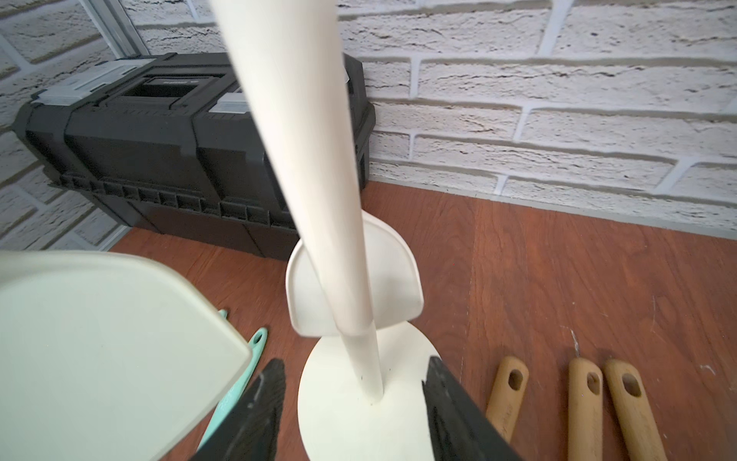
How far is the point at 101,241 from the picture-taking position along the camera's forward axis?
0.455m

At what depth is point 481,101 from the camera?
32.7 cm

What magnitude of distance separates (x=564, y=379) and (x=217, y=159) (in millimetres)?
363

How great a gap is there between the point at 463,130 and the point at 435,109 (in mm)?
48

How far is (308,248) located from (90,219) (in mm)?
564

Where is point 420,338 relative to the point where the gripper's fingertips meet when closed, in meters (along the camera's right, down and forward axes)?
(0.066, 0.056, 0.168)

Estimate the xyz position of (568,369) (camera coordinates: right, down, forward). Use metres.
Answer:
(0.192, 0.120, 0.232)

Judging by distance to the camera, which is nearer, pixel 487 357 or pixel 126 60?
pixel 487 357

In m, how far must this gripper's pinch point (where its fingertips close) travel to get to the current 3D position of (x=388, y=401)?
0.167

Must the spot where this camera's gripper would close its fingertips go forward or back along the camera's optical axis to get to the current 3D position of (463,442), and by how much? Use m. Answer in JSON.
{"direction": "back", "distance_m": 0.032}

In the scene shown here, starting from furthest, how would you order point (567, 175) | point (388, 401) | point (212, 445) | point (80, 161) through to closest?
1. point (567, 175)
2. point (80, 161)
3. point (388, 401)
4. point (212, 445)

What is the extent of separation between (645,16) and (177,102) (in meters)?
0.442

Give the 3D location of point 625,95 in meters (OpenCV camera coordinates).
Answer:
(0.286, -0.129, 0.273)

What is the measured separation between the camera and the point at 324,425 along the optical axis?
0.734 ft

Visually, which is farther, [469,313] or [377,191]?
[377,191]

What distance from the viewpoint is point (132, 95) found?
1.011 feet

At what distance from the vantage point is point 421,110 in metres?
0.359

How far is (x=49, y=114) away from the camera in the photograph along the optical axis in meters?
0.295

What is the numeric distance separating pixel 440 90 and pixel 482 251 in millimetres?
201

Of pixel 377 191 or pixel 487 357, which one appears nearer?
pixel 487 357

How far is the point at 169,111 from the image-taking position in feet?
0.811

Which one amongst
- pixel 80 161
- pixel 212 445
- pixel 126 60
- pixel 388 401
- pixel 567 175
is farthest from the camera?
pixel 126 60

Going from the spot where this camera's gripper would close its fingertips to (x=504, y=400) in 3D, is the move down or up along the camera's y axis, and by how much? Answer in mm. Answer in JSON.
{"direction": "down", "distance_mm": 84}

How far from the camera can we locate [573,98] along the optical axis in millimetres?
291

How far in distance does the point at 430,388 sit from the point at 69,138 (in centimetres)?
42.0

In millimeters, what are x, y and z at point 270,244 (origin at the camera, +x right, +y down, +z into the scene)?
(-104, 21, 315)

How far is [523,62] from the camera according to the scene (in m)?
0.284
